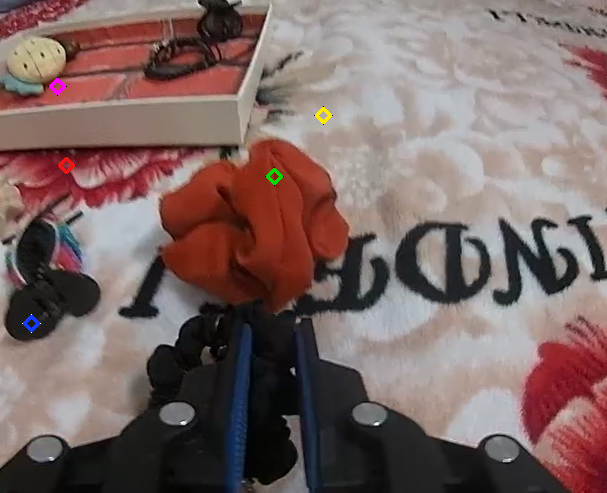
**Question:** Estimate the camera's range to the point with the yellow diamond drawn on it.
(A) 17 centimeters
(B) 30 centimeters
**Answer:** B

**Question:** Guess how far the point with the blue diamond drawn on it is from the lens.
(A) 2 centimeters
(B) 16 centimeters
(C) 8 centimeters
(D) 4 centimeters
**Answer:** B

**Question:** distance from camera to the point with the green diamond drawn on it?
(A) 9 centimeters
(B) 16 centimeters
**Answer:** B

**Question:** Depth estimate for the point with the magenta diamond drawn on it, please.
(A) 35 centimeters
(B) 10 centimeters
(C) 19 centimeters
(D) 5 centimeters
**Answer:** A

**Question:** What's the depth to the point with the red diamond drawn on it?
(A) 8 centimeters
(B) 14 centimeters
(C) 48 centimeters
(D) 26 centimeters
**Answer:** D

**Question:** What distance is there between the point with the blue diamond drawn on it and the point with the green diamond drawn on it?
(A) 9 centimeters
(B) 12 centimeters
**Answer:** B

